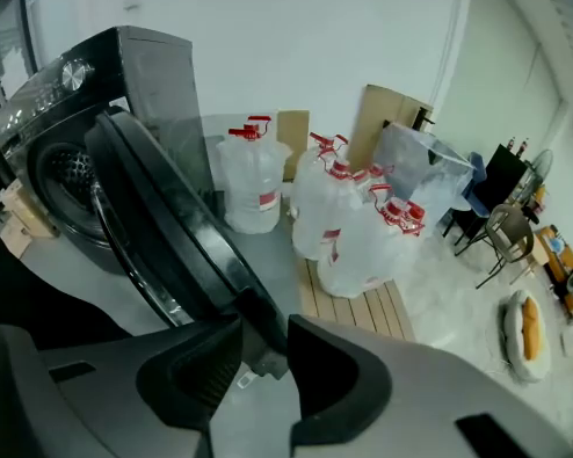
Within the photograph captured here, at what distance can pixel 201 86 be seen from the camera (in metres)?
0.740

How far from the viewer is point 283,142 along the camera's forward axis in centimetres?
106.0

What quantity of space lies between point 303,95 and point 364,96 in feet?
1.289

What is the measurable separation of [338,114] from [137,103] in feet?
3.626

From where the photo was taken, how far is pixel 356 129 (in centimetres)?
107.4

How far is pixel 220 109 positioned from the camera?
86.7 centimetres

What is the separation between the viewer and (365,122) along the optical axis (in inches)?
40.77

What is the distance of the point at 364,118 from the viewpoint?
1018 millimetres

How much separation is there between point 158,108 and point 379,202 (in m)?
0.692

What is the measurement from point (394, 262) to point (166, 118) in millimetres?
820

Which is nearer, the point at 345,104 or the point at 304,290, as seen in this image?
the point at 304,290

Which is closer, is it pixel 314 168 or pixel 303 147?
pixel 314 168

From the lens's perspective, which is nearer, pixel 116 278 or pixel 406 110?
pixel 116 278

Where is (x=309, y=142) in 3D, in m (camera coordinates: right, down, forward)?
(0.157, -0.572, 1.093)

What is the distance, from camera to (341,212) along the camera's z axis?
68.2 cm

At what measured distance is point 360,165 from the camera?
129.0cm

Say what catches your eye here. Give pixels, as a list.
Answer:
- door [149, 208]

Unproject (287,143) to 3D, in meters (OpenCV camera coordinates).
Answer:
(0.011, -0.554, 1.069)
